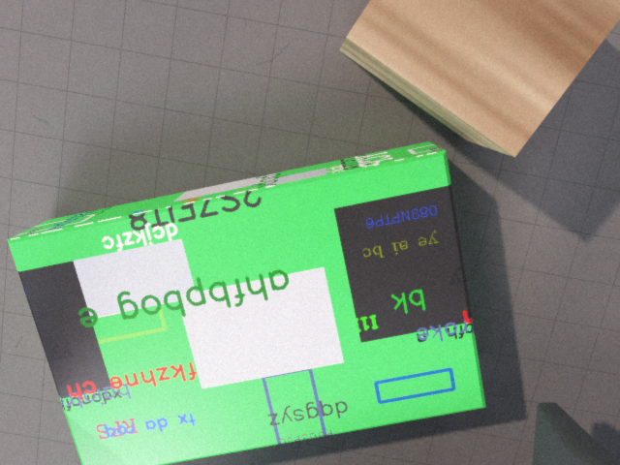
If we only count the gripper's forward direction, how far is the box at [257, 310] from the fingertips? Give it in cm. 1.1 centimetres.
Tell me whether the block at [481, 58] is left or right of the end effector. Right.
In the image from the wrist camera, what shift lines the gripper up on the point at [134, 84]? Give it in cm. 3.2 centimetres left / 7.3 centimetres up.
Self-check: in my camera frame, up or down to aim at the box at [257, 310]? Up.
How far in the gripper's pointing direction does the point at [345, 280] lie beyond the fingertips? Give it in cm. 1.1 centimetres.
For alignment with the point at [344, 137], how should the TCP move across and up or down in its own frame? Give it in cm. 1.7 centimetres right / 6.1 centimetres up.
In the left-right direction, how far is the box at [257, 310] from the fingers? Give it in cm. 0.2 centimetres left.
